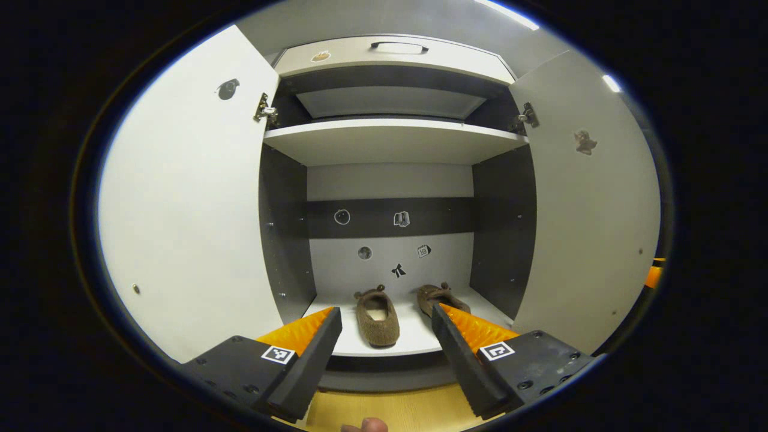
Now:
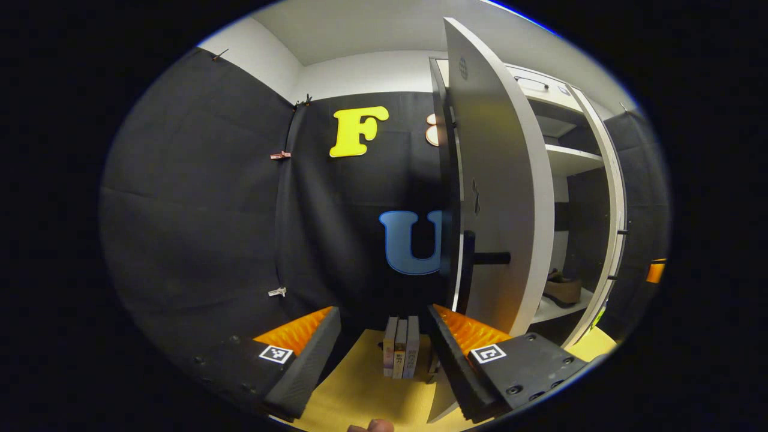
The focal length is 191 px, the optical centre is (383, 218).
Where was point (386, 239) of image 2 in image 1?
hidden
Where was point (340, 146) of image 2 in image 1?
hidden
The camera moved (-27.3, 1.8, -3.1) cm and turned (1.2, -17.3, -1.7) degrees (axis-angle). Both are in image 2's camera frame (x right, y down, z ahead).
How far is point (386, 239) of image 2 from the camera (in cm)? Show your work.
Same point in image 1: hidden, so can't triangulate
Depth ≈ 84.4 cm
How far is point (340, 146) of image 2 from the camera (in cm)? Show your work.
Same point in image 1: hidden, so can't triangulate
Depth ≈ 83.9 cm
